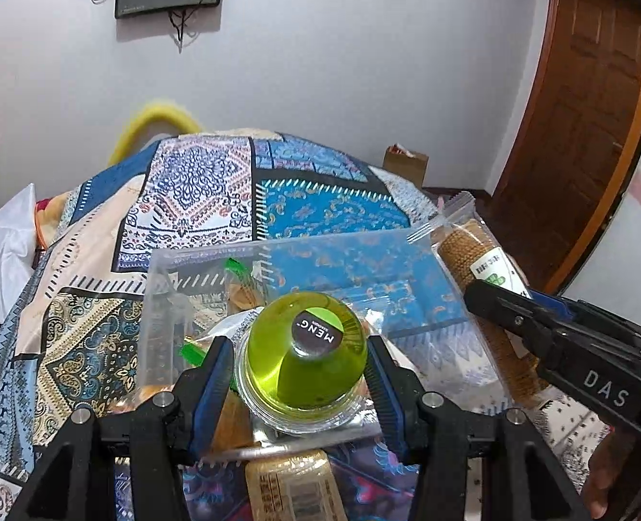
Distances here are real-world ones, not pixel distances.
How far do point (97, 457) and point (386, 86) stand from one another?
1500mm

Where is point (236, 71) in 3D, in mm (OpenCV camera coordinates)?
(-320, -753, 968)

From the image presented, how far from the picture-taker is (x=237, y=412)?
139mm

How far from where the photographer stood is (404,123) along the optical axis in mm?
1380

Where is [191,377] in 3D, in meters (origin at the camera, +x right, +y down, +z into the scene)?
(-0.041, 0.037, 0.082)

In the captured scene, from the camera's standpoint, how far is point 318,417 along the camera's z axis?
0.098 m

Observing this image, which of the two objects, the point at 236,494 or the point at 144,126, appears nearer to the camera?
the point at 236,494

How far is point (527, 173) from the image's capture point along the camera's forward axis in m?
1.548

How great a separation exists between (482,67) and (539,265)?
1.256m

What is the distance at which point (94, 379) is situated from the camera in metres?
0.200

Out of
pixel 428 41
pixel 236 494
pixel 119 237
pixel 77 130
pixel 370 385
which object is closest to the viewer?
pixel 370 385

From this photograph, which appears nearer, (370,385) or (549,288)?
(370,385)

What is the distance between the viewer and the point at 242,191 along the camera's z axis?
381 millimetres

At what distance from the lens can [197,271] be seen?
244mm

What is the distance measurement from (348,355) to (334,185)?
377mm

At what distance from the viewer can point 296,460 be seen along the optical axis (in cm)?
15.0

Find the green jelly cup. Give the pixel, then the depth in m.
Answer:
[307, 350], 0.083 m

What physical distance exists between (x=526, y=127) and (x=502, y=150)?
0.275 m
